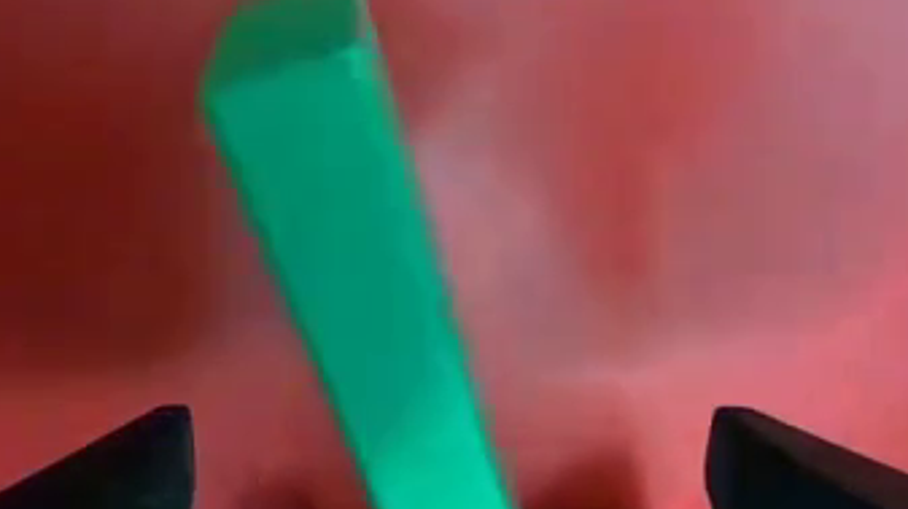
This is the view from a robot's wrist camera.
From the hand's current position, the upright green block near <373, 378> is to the left.
